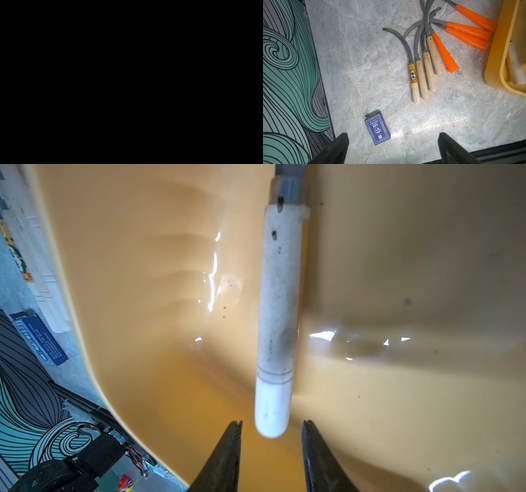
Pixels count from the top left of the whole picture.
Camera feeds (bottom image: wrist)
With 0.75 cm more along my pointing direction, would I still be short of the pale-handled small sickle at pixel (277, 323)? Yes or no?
Yes.

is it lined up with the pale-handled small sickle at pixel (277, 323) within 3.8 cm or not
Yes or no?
No.

